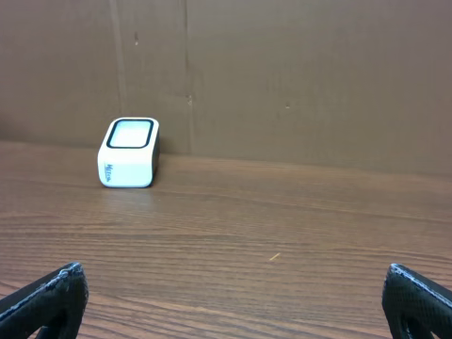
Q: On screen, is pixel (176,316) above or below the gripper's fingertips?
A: Below.
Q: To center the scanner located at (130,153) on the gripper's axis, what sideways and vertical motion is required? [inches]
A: Left: 6.8 inches, then down: 4.6 inches.
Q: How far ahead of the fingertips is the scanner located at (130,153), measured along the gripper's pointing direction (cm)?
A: 39.7 centimeters.
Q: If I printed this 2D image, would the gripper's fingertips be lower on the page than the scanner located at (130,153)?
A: Yes.
